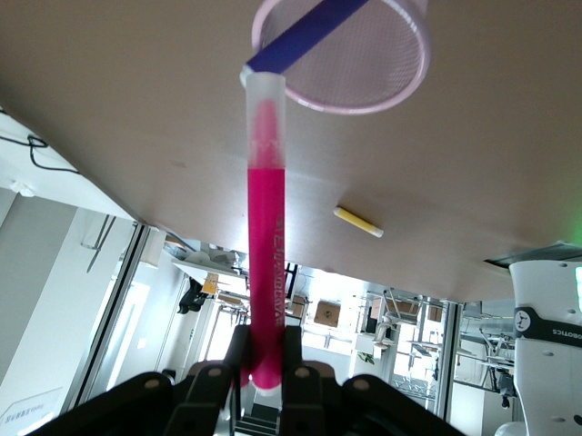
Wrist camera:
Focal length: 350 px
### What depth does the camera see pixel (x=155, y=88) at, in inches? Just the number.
16.2

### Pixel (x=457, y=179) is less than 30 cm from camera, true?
Nope.

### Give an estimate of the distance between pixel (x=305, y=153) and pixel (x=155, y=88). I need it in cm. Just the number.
19.8

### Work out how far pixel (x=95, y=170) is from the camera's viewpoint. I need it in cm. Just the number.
76.6

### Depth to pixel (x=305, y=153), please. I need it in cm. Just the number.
47.3

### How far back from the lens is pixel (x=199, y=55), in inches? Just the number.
13.3

